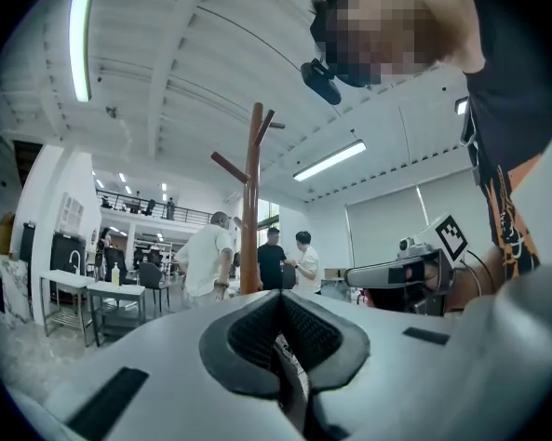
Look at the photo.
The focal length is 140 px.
From where the picture was taken, the coat rack at (250,206) is about 28 cm away.
In the depth comparison of pixel (245,264) and pixel (211,102), the closer one is pixel (245,264).
The picture puts pixel (396,134) at a depth of 153 cm.
The z-distance from the camera to pixel (174,137) is 162 cm.
The distance from the camera to pixel (154,257) is 324 cm.
Ranking pixel (354,140) and pixel (357,180) by depth, the farther comes out as pixel (357,180).
The Euclidean distance from pixel (396,134) to the coat rack at (250,206) measures 258 cm.
Pixel (354,140) and pixel (245,264) are 237 cm apart.
